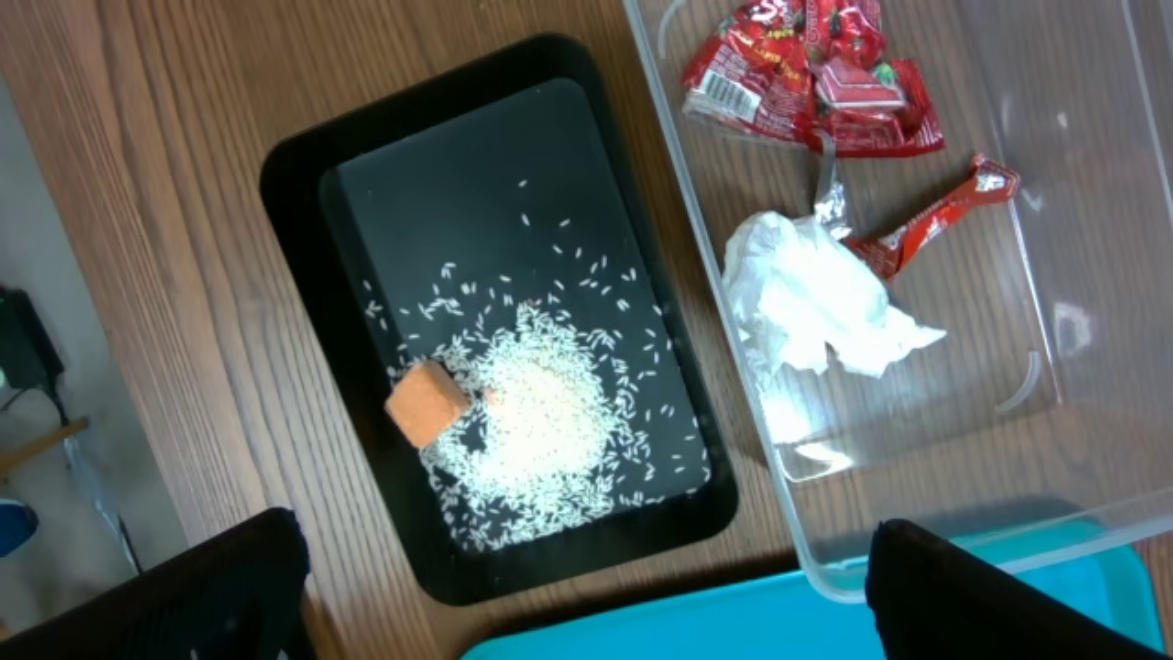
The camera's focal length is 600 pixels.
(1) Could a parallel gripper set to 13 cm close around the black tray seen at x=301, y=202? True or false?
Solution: false
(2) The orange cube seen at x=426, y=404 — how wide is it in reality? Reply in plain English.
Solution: A grasp on the orange cube seen at x=426, y=404 requires a jaw opening of about 4.1 cm.
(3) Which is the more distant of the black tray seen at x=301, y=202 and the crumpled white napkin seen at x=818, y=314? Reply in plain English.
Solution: Of the two, the black tray seen at x=301, y=202 and the crumpled white napkin seen at x=818, y=314, the farther is the black tray.
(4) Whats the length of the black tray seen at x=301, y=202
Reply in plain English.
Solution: The length of the black tray seen at x=301, y=202 is about 27.7 cm.
